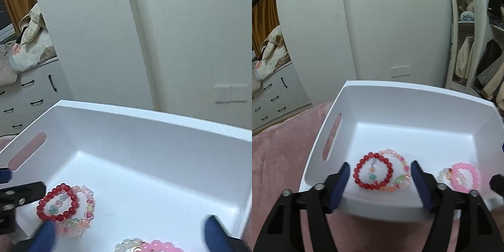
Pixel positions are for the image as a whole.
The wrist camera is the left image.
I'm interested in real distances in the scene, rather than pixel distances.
Query: Can you estimate how far pixel (106, 185) is from pixel (160, 75)? Roughly is fine.
Result: about 0.80 metres
Query: What is the depth value of pixel (140, 140)? Roughly is fine.
Result: about 0.23 metres
Query: Would pixel (251, 240) be farther from the viewpoint than pixel (160, 75)?
Result: no
Query: How far is pixel (28, 65) away from pixel (251, 240)? Roughly is fine.
Result: about 1.48 metres
Query: Depth to pixel (28, 65), please. Roughly is fine.
Result: about 1.27 metres
Query: If you measured straight from pixel (140, 140) to pixel (111, 141) with a ruler, what would you get? Roughly is fine.
Result: about 0.05 metres
Query: Say how much deeper pixel (58, 32) sits than pixel (111, 141). Roughly is fine.
Result: about 0.54 metres
